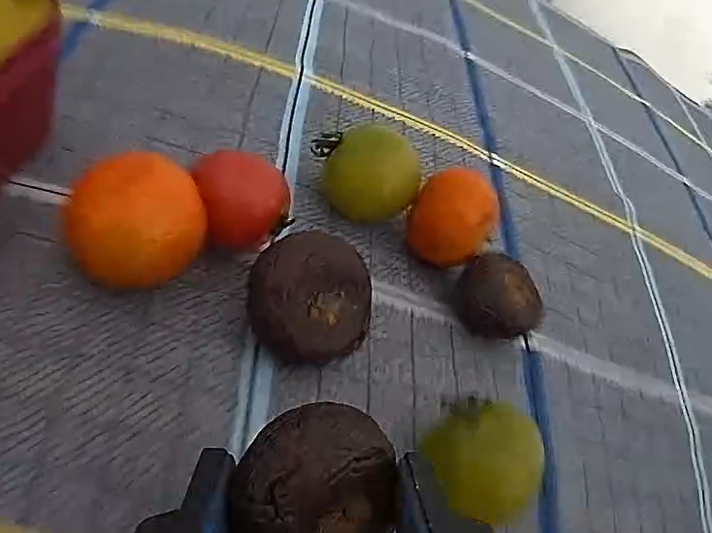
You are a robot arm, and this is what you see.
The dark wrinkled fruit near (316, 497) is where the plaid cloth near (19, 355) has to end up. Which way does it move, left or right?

right

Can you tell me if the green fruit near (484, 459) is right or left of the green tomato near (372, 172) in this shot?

right

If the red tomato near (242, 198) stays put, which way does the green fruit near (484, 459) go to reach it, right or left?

left

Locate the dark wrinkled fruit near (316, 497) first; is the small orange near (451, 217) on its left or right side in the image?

right

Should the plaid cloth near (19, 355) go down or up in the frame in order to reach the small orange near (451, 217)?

up

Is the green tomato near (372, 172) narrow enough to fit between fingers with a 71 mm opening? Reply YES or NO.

YES

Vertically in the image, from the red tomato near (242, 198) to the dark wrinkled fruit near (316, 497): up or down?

down

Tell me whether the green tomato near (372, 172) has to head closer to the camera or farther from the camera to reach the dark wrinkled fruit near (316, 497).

closer

